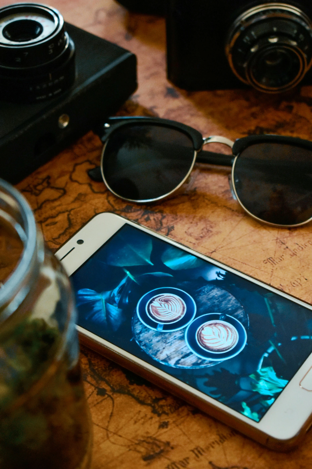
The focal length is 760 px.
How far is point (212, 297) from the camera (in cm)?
35.2
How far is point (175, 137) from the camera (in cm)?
41.7
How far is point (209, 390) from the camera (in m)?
0.325
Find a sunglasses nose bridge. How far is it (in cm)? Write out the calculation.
Pixel: (217, 140)
Opposite edges: (202, 139), (233, 142)
Size in the image = sqrt((233 - 202)^2 + (142 - 139)^2) = 31 px
Real size ≈ 1.7 cm
Depth = focal length * real size / size in the image = 760 * 1.7 / 31 = 41.7 cm
